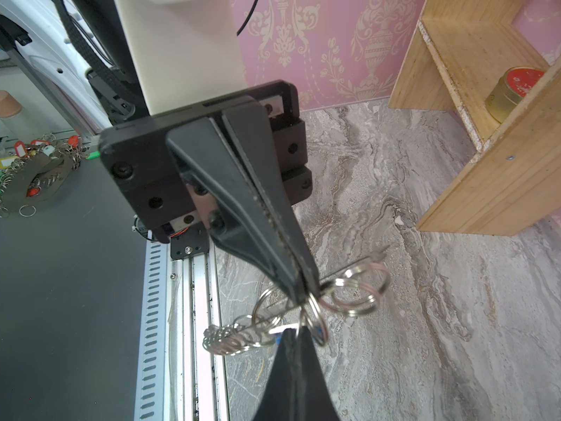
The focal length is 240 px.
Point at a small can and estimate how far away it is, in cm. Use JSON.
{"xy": [518, 81], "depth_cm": 33.6}
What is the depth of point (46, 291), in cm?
42.3
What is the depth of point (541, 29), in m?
0.485
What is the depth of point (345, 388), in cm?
35.8
